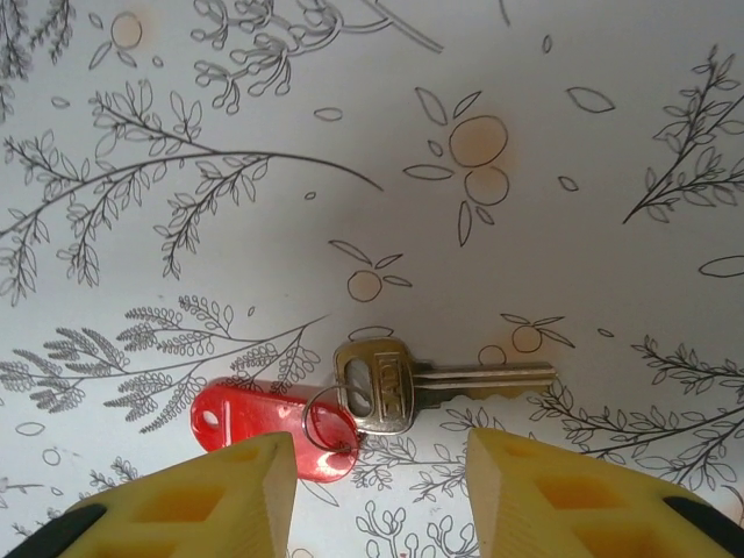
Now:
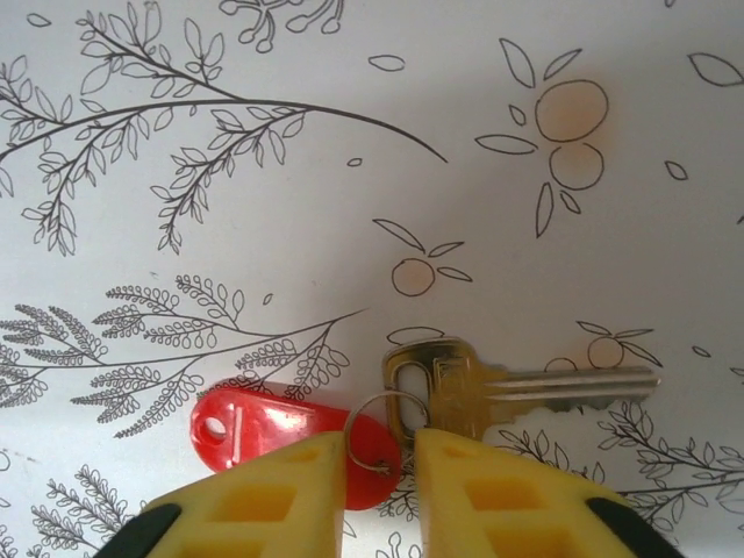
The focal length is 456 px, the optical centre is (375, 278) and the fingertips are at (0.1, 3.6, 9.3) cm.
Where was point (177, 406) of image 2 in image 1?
[187, 403]
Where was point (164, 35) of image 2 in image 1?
[155, 106]
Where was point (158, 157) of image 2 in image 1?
[158, 202]
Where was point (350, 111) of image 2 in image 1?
[303, 155]
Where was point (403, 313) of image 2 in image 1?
[359, 315]
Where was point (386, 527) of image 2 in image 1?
[362, 496]
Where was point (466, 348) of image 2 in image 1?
[400, 345]
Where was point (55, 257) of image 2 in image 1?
[84, 288]
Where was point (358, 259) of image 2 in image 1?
[319, 274]
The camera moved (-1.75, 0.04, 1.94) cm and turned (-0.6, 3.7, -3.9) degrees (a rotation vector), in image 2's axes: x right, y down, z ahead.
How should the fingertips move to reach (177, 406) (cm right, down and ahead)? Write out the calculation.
Same point in image 1: (187, 403)
Lens distortion: small
Without the rotation = (187, 403) rotated by (0.6, -3.7, 3.9) degrees = (144, 387)
Parallax in x = 144 - 177 = -33 px
Pixels from centre = 144 - 375 = -231 px
Depth = (focal length * move right - pixels from centre * move ahead) / parallax = (456 * (-1.75) - (-231) * 1.94) / (-33) = (-798 - (-448.14)) / (-33) = -349.86 / (-33) = 10.6 cm
Right of the camera = (x - centre x) * depth / focal length = (177 - 375) * 10.6 / 456 = -4.6 cm
Down from the camera = (y - centre y) * depth / focal length = (406 - 278) * 10.6 / 456 = 3.0 cm
Offset = (right, down, depth) - fingertips = (-4.6, 3.0, 10.6) - (0.1, 3.6, 9.3) = (-4.7, -0.6, 1.3) cm
Is that point where the fingertips would close? maybe
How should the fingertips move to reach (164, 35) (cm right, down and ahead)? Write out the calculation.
Same point in image 1: (155, 106)
Lens distortion: small
Without the rotation = (155, 106) rotated by (0.6, -3.7, 3.9) degrees = (130, 78)
Parallax in y = 78 - 35 = 43 px
Pixels from centre = 78 - 278 = -200 px
Depth = (focal length * move down - pixels from centre * move ahead) / parallax = (456 * 0.04 - (-200) * 1.94) / 43 = (18.24 - (-388)) / 43 = 406.24 / 43 = 9.4 cm
Right of the camera = (x - centre x) * depth / focal length = (164 - 375) * 9.4 / 456 = -4.3 cm
Down from the camera = (y - centre y) * depth / focal length = (35 - 278) * 9.4 / 456 = -5.0 cm
Offset = (right, down, depth) - fingertips = (-4.3, -5.0, 9.4) - (0.1, 3.6, 9.3) = (-4.4, -8.6, 0.1) cm
Is that point where the fingertips would close? no
